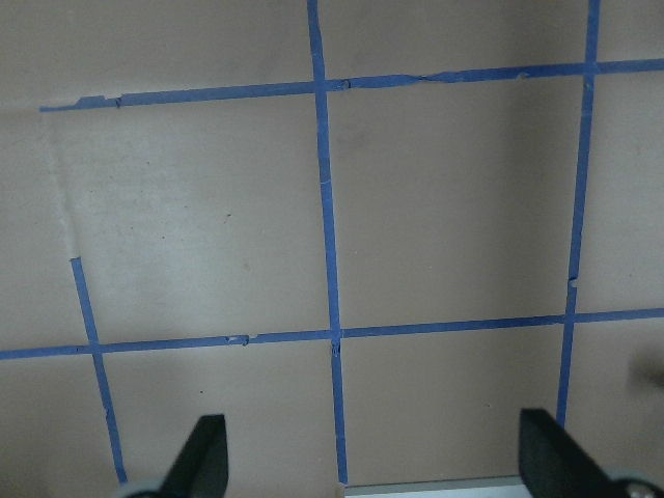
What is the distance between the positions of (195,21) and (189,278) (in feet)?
0.76

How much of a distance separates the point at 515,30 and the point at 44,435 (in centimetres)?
62.0

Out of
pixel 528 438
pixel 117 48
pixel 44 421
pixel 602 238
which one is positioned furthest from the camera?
pixel 44 421

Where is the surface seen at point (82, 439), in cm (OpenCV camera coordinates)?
(-27.8, 21.0, 51.9)

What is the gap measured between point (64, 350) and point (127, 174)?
197 mm

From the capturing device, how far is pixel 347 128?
431 mm

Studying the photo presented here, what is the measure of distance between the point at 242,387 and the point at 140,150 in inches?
10.12

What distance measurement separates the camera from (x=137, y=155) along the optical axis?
435 millimetres

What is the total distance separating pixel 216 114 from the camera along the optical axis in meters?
0.43

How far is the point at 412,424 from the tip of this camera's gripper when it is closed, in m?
0.39

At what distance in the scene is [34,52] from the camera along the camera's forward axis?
16.09 inches

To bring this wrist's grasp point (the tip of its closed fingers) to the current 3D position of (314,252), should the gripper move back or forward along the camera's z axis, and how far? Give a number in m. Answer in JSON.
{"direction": "forward", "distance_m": 0.304}

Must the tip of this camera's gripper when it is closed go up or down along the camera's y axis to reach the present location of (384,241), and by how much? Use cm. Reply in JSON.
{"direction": "up", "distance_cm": 6.5}

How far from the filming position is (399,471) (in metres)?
0.54

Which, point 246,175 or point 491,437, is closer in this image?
point 246,175

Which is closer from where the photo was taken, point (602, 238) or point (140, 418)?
point (602, 238)

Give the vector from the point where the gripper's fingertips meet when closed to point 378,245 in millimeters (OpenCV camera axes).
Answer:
(28, -61, 303)

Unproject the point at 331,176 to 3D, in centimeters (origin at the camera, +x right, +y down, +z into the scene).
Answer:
(-0.6, -6.4, 44.3)

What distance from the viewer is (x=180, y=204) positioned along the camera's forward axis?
0.45 meters

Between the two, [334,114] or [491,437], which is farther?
[491,437]

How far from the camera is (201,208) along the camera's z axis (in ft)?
1.47

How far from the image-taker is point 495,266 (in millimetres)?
470

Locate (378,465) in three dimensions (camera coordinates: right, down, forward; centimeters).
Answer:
(4.5, 24.5, 53.4)

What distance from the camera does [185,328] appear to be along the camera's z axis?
483 mm

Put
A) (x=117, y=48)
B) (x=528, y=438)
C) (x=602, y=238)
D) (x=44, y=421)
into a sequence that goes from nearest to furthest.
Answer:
(x=528, y=438) < (x=117, y=48) < (x=602, y=238) < (x=44, y=421)

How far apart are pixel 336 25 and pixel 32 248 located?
35.1 centimetres

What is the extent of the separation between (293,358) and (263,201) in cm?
16.6
